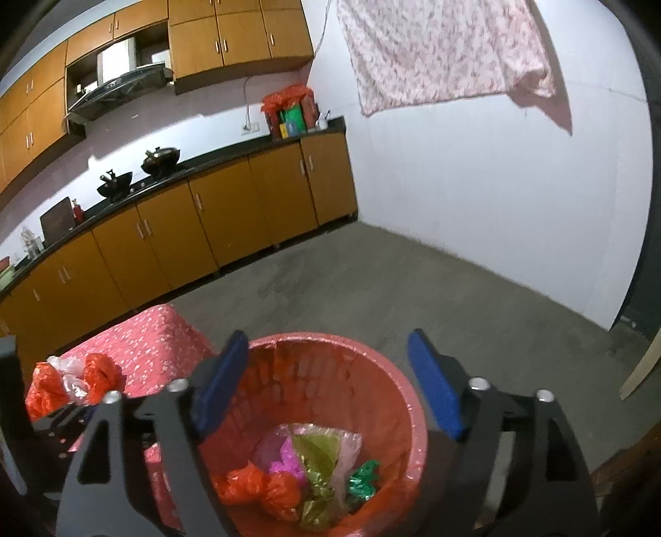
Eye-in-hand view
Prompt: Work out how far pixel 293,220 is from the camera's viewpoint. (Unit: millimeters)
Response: Looks like 1773 mm.

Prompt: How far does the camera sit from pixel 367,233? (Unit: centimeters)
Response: Depth: 180.9 cm.

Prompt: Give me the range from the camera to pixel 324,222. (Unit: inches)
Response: Maybe 74.8 in.

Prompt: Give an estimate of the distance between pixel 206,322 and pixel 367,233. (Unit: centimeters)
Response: Roughly 122.8 cm in a straight line.

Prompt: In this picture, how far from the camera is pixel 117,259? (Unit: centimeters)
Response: Estimated at 121.4 cm.

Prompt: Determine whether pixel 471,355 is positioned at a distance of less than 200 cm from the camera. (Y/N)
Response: Y

